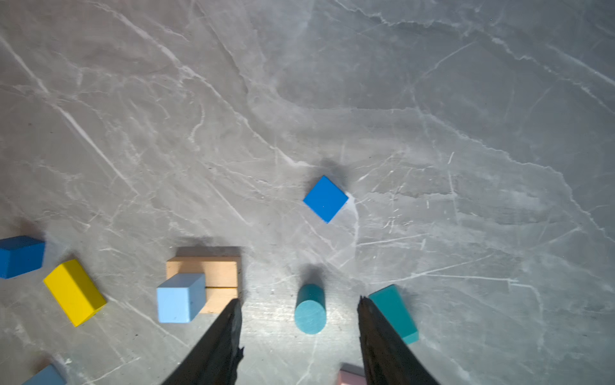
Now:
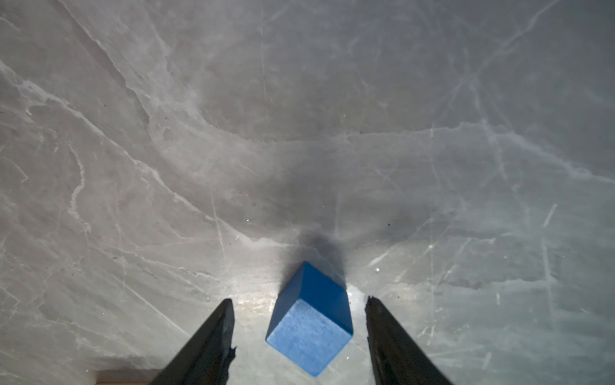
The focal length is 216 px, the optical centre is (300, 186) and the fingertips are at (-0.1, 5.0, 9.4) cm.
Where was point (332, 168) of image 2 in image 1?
[342, 124]
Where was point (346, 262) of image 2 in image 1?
[345, 178]
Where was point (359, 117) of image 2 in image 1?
[357, 100]
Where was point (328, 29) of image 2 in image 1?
[345, 58]
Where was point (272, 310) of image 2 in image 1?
[300, 207]
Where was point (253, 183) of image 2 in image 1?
[299, 129]
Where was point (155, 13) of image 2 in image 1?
[261, 42]
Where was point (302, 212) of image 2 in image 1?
[324, 147]
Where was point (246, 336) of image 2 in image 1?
[282, 222]
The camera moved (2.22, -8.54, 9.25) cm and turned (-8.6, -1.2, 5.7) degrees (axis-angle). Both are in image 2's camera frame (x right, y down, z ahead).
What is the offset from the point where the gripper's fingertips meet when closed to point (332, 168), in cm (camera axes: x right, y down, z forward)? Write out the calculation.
Match in image 1: (342, 124)
Lens distortion: small, but non-square pixels can throw off triangulation
Estimated depth ≈ 11.3 cm
Right of the camera = (x − centre x) × depth ÷ focal length = (332 − 300) × 11.3 ÷ 216 = 1.7 cm
Down from the camera = (y − centre y) × depth ÷ focal length = (168 − 186) × 11.3 ÷ 216 = -0.9 cm
Offset = (right, down, depth) − fingertips = (1.7, -0.9, 11.3) − (-0.1, 5.0, 9.4) = (1.8, -5.9, 1.9) cm
Between the fingers? no
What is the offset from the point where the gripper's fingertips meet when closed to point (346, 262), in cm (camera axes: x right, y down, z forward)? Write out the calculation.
Match in image 1: (345, 178)
Lens distortion: small
Corrected for the turn = (345, 178) rotated by (8.6, 1.2, -5.7) degrees = (348, 140)
Parallax in y = 140 − 262 = -122 px
Pixels from centre = 140 − 186 = -46 px
Depth = (focal length × move down − pixels from centre × move ahead) ÷ parallax = (216 × (-8.54) − (-46) × 9.25) ÷ (-122) = (-1844.64 − (-425.5)) ÷ (-122) = -1419.14 ÷ (-122) = 11.6 cm
Right of the camera ≈ 2.5 cm
Down from the camera ≈ 3.8 cm
Offset = (right, down, depth) − fingertips = (2.5, 3.8, 11.6) − (-0.1, 5.0, 9.4) = (2.6, -1.2, 2.2) cm
Between the fingers? no
